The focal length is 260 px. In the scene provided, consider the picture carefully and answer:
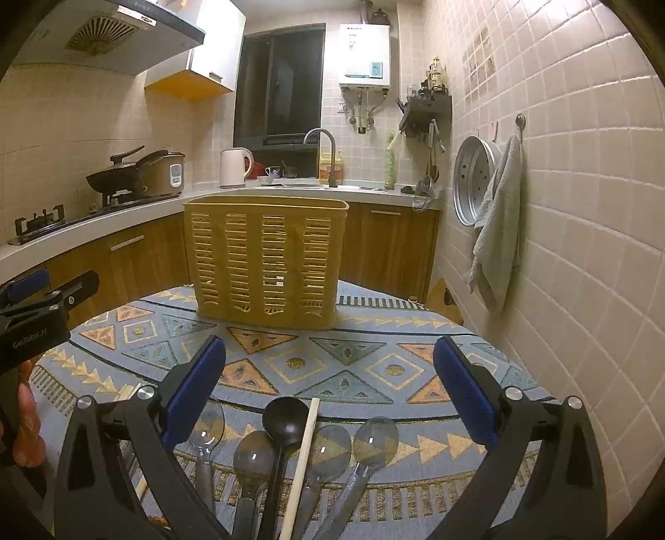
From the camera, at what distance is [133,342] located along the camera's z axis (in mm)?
228

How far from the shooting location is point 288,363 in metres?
0.25

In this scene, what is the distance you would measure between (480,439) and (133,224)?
2.893 ft

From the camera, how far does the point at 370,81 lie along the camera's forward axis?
4.353ft

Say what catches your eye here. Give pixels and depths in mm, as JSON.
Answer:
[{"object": "towel", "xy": [498, 224], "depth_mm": 457}, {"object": "table", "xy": [374, 344], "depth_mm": 286}, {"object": "black spoon", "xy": [285, 420], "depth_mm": 168}]

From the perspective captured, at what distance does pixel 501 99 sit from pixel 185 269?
49.06 inches

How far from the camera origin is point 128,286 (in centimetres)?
61.6

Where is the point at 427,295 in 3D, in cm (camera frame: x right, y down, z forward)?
(51.5, 13.5, 132.1)

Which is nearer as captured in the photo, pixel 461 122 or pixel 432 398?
pixel 432 398

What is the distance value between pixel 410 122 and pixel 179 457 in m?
1.44

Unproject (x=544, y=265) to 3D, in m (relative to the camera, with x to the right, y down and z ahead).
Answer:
(0.405, -0.010, 0.364)

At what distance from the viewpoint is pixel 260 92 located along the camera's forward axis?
1.61m

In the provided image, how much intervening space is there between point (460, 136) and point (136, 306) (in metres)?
1.12

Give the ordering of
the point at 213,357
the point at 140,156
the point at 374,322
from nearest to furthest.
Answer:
the point at 213,357
the point at 374,322
the point at 140,156

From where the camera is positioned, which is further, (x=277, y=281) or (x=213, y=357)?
(x=277, y=281)

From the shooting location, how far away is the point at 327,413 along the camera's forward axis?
0.629 feet

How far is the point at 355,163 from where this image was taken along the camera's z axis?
5.476ft

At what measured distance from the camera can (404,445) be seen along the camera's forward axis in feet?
0.53
